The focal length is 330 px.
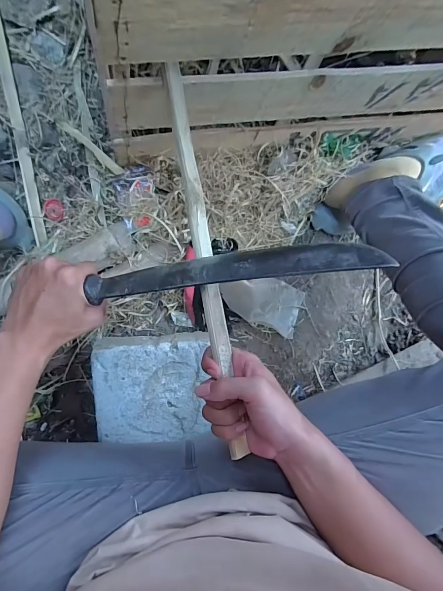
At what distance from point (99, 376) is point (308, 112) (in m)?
0.468

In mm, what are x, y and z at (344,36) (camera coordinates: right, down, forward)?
(118, -250, 378)

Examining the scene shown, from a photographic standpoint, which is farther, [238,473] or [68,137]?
[68,137]

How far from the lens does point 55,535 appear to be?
0.906ft

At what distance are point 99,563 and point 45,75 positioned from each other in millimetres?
693

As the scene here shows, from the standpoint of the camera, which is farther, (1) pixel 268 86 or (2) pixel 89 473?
(1) pixel 268 86

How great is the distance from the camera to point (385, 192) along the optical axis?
54.4 cm

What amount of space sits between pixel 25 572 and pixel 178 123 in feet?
1.539

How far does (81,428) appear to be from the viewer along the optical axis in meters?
0.544

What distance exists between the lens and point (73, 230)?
1.779ft

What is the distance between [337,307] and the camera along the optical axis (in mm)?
665

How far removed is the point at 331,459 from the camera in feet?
0.956

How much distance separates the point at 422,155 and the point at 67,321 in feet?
2.055

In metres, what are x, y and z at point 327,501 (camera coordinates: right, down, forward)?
(0.099, 0.195, 0.295)

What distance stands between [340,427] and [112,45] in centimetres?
42.5

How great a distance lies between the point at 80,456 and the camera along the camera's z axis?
0.350 m

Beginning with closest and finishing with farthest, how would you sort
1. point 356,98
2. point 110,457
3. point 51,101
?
point 110,457
point 356,98
point 51,101

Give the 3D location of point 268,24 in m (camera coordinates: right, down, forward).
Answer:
(0.040, -0.239, 0.340)

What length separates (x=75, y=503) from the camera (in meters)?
0.293

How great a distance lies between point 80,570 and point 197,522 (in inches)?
4.85

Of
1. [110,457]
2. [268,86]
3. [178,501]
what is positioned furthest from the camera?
[268,86]

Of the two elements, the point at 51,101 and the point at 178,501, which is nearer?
the point at 178,501

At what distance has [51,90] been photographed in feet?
1.870
